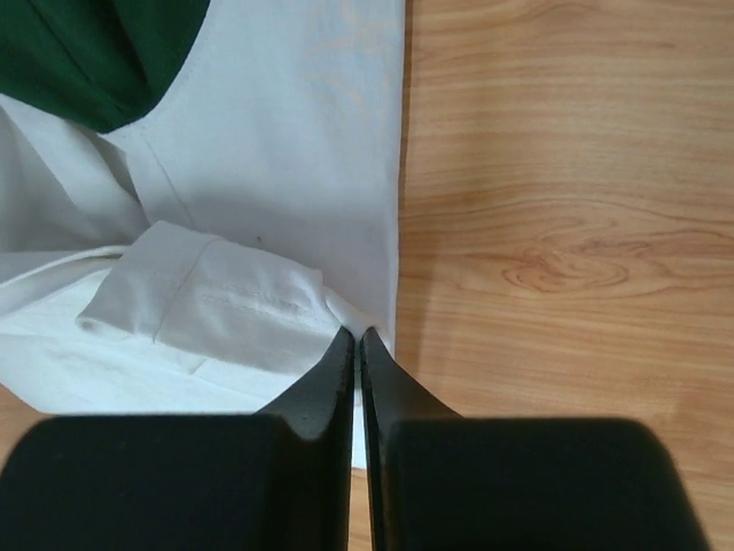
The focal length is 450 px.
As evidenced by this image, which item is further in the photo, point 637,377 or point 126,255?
point 637,377

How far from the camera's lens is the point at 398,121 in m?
0.160

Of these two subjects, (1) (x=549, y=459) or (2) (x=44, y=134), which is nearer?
(1) (x=549, y=459)

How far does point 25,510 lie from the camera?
30 millimetres

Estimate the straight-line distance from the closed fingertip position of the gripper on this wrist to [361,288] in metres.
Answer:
0.051

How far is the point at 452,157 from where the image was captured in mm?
164

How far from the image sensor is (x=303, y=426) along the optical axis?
2.73 inches

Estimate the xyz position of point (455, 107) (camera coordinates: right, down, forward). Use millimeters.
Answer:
(33, -58, 155)

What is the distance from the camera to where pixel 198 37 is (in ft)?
0.503

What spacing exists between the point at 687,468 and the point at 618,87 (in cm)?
18.6

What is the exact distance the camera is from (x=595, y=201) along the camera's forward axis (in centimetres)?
15.9

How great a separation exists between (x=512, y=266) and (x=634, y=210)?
48mm

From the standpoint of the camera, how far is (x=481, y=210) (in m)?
0.172

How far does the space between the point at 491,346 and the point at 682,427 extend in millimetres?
95

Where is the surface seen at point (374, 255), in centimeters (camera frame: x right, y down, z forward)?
(0.5, -0.8, 19.0)

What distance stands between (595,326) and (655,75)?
3.84 inches

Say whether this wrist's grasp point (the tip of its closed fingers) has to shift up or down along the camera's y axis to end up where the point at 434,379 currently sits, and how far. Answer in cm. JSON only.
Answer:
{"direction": "down", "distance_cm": 3.3}

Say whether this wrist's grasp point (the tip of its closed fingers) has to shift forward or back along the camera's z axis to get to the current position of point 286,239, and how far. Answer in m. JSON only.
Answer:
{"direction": "forward", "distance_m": 0.043}

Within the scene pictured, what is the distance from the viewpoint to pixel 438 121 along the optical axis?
159mm

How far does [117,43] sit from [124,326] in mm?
98

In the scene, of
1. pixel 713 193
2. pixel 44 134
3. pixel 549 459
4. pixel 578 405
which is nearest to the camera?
pixel 549 459

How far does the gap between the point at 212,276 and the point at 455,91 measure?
4.27 inches

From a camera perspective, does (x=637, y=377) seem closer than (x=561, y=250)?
No

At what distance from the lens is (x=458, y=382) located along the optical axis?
221 mm

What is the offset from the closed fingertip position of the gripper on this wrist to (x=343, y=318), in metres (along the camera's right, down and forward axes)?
(-0.005, -0.005, 0.003)

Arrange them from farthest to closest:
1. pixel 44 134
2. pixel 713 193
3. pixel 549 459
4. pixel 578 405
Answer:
pixel 578 405 > pixel 44 134 > pixel 713 193 > pixel 549 459

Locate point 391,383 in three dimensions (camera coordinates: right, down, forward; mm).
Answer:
(6, 23, 93)
